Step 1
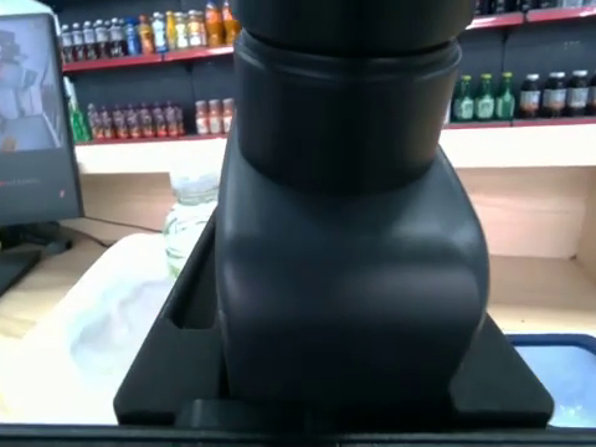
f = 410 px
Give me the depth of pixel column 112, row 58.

Roughly 1.99 m

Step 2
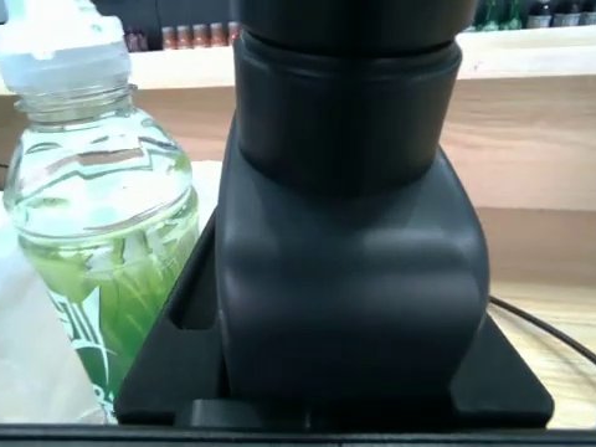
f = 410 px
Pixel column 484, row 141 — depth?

Roughly 0.40 m

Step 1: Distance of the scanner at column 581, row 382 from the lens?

Roughly 0.37 m

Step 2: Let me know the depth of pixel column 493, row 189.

Roughly 0.43 m

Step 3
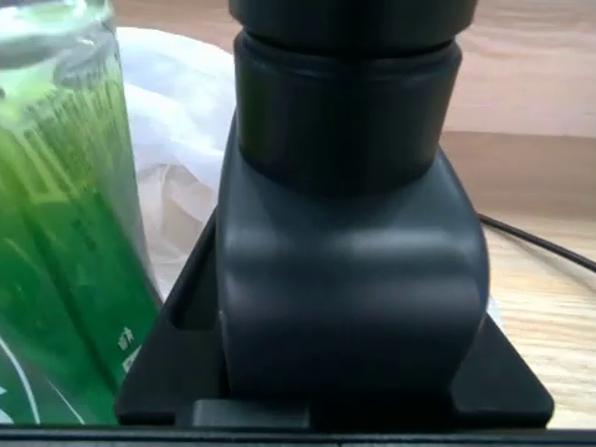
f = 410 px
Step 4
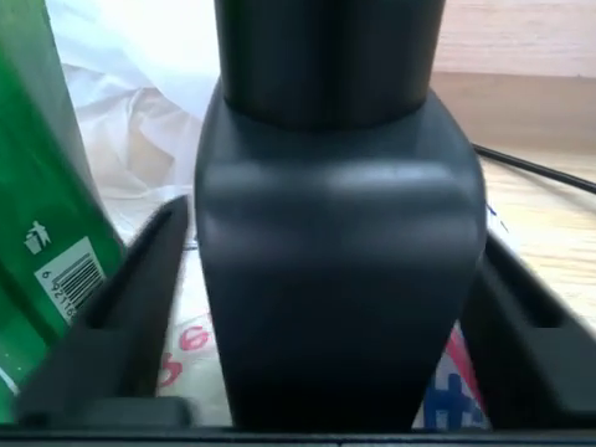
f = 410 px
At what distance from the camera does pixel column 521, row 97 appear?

Roughly 0.33 m

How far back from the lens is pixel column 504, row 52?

Roughly 0.33 m

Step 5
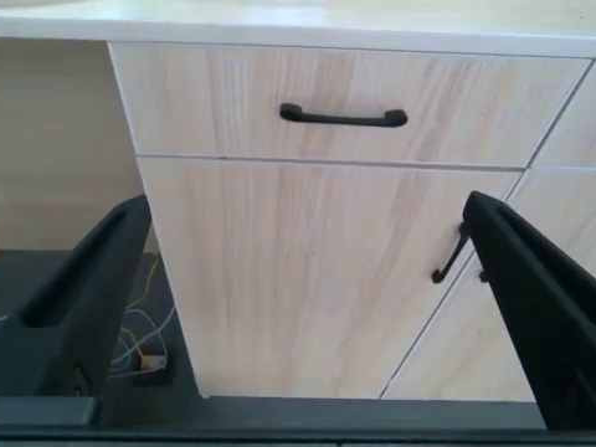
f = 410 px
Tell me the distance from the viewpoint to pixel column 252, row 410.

Roughly 1.11 m

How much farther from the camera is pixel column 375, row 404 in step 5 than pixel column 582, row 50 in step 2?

0.88 m

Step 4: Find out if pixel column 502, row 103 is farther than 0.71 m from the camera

No

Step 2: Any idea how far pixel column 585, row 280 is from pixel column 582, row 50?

Roughly 0.20 m

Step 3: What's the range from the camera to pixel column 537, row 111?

Roughly 0.35 m

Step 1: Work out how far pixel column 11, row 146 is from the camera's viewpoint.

Roughly 0.51 m

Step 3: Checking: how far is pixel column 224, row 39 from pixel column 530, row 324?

Roughly 0.30 m

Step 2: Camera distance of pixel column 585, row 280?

Roughly 0.36 m

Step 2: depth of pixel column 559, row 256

Roughly 0.39 m

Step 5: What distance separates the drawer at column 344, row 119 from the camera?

Roughly 0.37 m

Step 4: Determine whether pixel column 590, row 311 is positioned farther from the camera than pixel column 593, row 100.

No

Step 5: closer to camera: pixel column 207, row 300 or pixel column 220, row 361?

Pixel column 207, row 300

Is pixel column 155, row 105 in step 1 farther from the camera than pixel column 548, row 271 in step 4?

Yes

